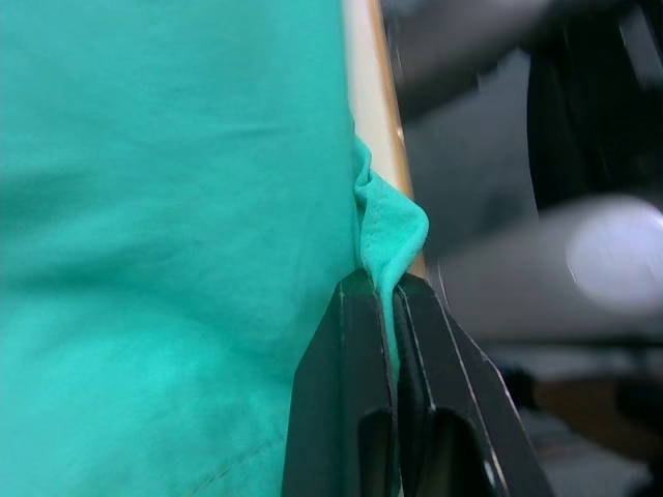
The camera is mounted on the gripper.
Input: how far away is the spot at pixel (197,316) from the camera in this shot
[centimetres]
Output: 9.3
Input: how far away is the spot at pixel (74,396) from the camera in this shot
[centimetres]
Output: 8.4
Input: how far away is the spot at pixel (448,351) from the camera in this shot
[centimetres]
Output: 6.7
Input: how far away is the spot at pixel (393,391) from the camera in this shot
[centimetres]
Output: 6.2
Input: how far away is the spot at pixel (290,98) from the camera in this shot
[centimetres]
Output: 10.5
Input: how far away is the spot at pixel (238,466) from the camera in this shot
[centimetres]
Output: 8.2
